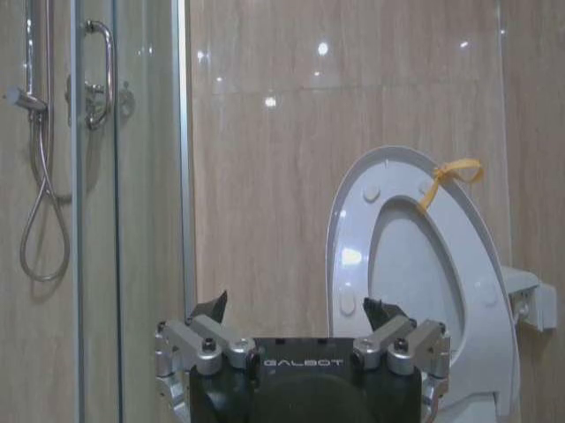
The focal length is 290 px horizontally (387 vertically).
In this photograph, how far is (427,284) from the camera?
2.238 ft

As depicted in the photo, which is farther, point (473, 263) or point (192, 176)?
point (192, 176)

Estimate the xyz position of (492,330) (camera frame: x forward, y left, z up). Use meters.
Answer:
(0.596, -0.433, -0.181)

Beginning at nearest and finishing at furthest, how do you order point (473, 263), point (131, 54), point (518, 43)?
1. point (473, 263)
2. point (131, 54)
3. point (518, 43)

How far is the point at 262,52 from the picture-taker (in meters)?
1.008

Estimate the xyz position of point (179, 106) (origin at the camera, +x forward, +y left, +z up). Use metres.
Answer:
(0.962, 0.353, 0.275)

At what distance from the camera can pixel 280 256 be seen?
3.250ft

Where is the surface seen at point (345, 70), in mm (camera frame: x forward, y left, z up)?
(997, -210, 377)

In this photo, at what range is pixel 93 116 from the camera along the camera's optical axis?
0.577 meters

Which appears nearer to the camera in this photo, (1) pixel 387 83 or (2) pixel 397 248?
(2) pixel 397 248

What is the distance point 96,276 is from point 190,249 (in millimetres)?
404

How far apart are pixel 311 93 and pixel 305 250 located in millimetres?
408

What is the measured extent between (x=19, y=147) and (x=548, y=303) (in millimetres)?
1778

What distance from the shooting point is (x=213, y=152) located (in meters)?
1.003

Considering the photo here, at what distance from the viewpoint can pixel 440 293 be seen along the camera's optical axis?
668 mm

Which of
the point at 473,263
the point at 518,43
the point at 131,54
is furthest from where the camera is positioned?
the point at 518,43

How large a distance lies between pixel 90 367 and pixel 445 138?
1116 mm

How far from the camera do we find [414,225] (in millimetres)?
709

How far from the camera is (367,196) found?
69.4cm

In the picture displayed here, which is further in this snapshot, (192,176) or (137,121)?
(192,176)

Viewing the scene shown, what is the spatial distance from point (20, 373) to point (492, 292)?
1410 mm

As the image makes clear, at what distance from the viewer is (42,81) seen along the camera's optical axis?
1009mm

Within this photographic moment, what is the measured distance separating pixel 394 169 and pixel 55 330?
1159 mm
